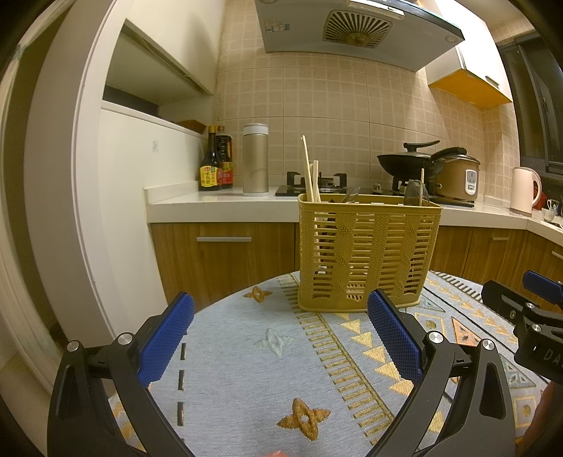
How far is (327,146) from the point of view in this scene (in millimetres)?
994

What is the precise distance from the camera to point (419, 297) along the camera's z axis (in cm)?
26.8

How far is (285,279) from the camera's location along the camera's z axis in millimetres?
356

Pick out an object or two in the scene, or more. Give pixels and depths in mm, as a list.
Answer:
- round table [246,369]: 182 mm
- basket [366,257]: 240 mm

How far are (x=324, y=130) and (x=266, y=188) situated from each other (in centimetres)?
60.2

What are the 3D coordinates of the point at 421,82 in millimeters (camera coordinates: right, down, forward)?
(833, -899, 842)

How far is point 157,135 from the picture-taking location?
51.3 cm

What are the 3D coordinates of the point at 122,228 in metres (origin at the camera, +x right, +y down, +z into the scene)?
(-0.366, -0.011, 0.401)

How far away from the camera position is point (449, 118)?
0.89 m

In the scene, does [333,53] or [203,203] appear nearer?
[203,203]

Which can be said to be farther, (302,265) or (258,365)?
(302,265)

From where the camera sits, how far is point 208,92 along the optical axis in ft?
2.82

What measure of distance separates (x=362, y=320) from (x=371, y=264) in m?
0.07

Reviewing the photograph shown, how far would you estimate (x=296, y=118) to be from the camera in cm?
96.0

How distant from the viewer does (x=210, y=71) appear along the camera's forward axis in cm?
81.6

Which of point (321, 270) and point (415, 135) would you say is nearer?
point (321, 270)

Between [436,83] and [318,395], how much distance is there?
4.870ft

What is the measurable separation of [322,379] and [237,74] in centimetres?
124.2
